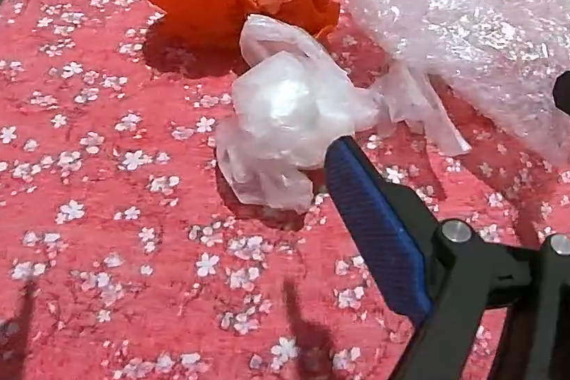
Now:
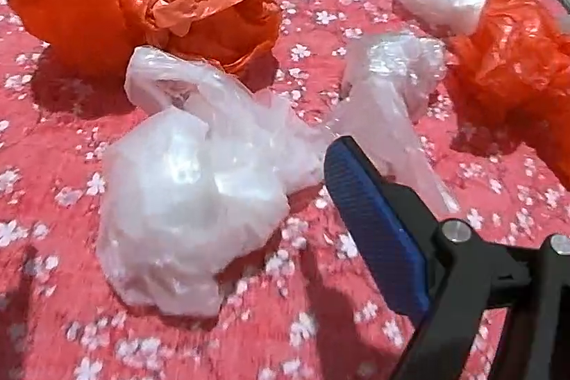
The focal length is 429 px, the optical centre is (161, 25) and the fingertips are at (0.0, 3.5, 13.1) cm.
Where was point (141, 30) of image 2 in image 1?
[244, 8]
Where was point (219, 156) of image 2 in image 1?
[314, 87]
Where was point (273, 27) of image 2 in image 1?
[334, 15]
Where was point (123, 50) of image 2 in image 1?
[228, 23]
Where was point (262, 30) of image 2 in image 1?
[327, 16]
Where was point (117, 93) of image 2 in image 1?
[216, 59]
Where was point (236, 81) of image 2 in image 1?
[319, 44]
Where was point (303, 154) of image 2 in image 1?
[359, 106]
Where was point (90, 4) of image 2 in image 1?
out of view
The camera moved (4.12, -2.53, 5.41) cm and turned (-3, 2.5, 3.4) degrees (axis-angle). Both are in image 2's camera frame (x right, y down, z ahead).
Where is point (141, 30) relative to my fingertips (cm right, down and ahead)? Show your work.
Match in image 1: (244, 8)
Lens distortion: small
With the camera's turn undone = (244, 8) rotated by (3, -2.5, -3.4) degrees = (223, -19)
Shift in x = 223 − 141 = 82 px
Pixels from centre = 223 − 161 = 62 px
Depth = (focal length × move right − pixels from centre × move ahead) ÷ shift = (429 × 4.12 − 62 × 5.41) ÷ 82 = (1767.48 − 335.42) ÷ 82 = 1432.06 ÷ 82 = 17.5 cm
Right of the camera = (x − centre x) × depth ÷ focal length = (141 − 161) × 17.5 ÷ 429 = -0.8 cm
Down from the camera = (y − centre y) × depth ÷ focal length = (30 − 25) × 17.5 ÷ 429 = 0.2 cm
Offset = (right, down, depth) − fingertips = (-0.8, 0.2, 17.5) − (0.0, 3.5, 13.1) = (-0.8, -3.3, 4.4) cm
Would closing now pinch that exact spot? no
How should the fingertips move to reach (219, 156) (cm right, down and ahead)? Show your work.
Match in image 1: (314, 87)
Lens distortion: small
With the camera's turn undone = (314, 87) rotated by (3, -2.5, -3.4) degrees = (295, 55)
Shift in y = 55 − 156 = -101 px
Pixels from centre = 55 − 25 = 30 px
Depth = (focal length × move down − pixels from centre × move ahead) ÷ shift = (429 × (-2.53) − 30 × 5.41) ÷ (-101) = (-1085.37 − 162.3) ÷ (-101) = -1247.67 ÷ (-101) = 12.4 cm
Right of the camera ≈ 1.8 cm
Down from the camera ≈ 3.9 cm
Offset = (right, down, depth) − fingertips = (1.8, 3.9, 12.4) − (0.0, 3.5, 13.1) = (1.8, 0.4, -0.7) cm
Would closing now pinch that exact spot? yes
